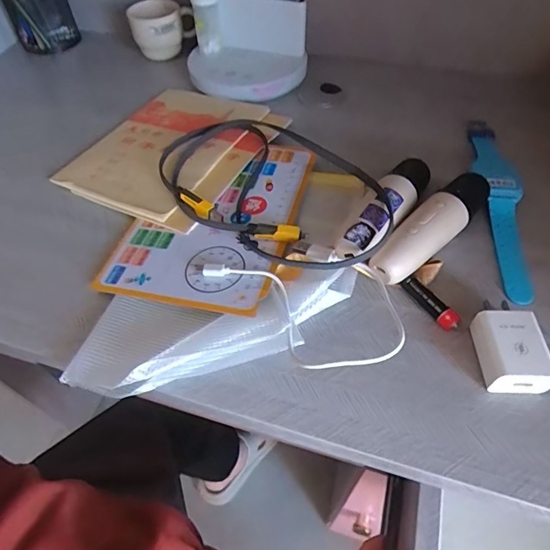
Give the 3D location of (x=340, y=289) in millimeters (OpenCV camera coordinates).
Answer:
(49, 11, 313)

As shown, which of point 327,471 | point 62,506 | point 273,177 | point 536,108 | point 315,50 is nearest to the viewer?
point 62,506

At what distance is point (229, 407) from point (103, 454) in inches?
12.92

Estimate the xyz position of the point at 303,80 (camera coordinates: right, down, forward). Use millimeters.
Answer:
(35, -241, 510)

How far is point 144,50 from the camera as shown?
0.534 m

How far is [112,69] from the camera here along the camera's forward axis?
20.53 inches

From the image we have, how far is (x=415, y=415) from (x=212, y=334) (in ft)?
0.463

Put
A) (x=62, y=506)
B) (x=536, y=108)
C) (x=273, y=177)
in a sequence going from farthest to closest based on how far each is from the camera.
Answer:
(x=536, y=108)
(x=273, y=177)
(x=62, y=506)

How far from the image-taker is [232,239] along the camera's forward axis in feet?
1.115

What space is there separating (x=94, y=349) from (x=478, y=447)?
0.831 feet

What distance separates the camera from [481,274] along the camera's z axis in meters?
0.332

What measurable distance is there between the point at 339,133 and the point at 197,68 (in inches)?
7.71

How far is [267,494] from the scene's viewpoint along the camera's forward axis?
0.886m

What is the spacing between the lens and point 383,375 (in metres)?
0.279

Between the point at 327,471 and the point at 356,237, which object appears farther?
the point at 327,471

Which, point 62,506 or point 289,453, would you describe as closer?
point 62,506

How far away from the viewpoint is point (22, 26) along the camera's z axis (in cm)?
58.1

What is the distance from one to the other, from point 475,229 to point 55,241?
0.364 meters

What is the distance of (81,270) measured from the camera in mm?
342

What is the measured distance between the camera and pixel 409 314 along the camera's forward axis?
0.307 metres

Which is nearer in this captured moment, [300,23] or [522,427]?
[522,427]

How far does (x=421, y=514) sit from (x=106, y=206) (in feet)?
1.153

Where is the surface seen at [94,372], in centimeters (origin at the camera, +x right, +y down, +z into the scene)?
(-12.0, 6.5, 27.6)
